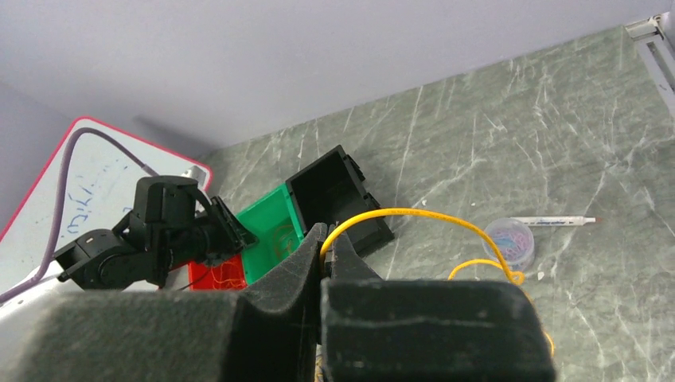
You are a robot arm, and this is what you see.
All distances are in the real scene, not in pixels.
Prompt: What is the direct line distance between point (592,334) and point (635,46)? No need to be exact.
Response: ~433 millimeters

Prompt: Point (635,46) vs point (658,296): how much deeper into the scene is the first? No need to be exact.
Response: It's 137 millimeters farther away.

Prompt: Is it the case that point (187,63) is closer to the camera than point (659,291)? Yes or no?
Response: No.

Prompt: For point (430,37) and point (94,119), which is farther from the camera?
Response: Probably point (94,119).

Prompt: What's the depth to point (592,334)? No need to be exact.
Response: It's 392 millimeters away.

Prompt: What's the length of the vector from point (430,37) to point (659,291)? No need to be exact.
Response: That's roughly 475 millimeters.

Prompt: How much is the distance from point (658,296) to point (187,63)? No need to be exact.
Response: The distance is about 806 millimeters.

